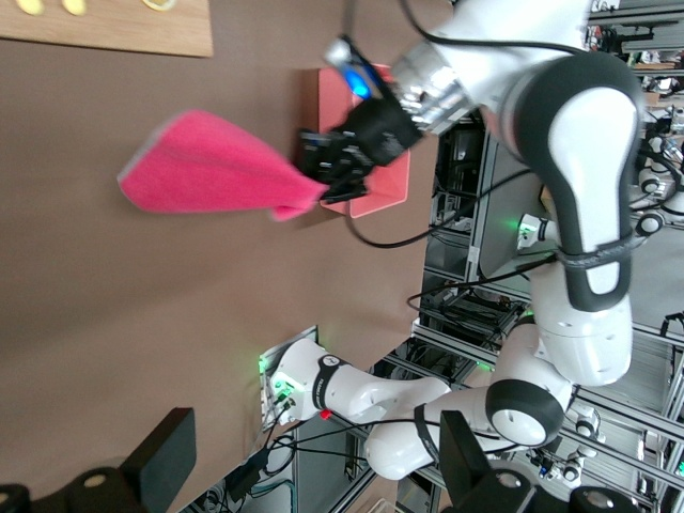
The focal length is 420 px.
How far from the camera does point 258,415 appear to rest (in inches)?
39.64

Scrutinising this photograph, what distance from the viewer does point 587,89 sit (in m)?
0.38

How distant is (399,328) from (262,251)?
79.8 cm

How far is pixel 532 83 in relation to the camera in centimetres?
39.8

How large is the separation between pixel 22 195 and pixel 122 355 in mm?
294

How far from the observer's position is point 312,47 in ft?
2.85

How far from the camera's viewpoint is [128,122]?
61.3 cm

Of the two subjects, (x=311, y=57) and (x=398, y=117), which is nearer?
(x=398, y=117)

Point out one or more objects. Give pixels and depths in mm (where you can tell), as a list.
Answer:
- pink bin [379, 197]: 1117 mm
- cloth [207, 176]

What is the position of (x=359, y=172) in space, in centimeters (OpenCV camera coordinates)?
(1.7, -10.8, 50.6)

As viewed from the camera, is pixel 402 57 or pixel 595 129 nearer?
pixel 595 129

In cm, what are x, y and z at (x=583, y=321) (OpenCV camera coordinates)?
(26.7, 6.7, 46.2)

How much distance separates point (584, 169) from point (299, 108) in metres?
0.63

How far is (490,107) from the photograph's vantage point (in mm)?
449

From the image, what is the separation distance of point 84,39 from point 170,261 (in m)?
0.35

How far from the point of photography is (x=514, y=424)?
52.8 centimetres

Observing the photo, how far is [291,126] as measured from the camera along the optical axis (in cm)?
87.6

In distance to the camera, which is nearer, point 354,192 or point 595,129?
point 595,129
